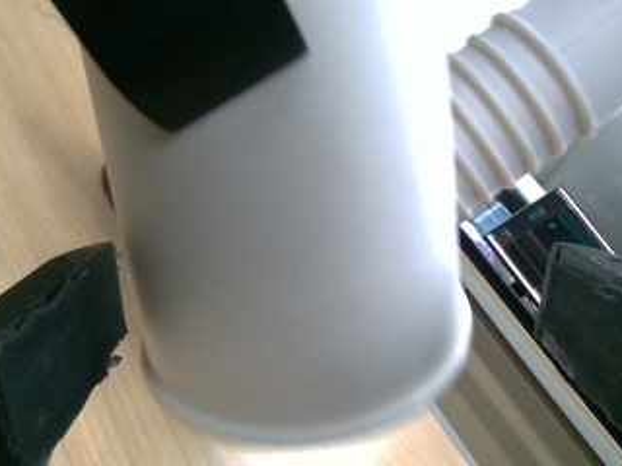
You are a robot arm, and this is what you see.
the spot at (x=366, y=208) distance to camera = 6.2 cm
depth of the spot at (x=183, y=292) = 6.8 cm
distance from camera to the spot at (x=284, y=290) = 6.4 cm
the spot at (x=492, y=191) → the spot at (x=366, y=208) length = 20.3 cm
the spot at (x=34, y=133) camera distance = 27.6 cm
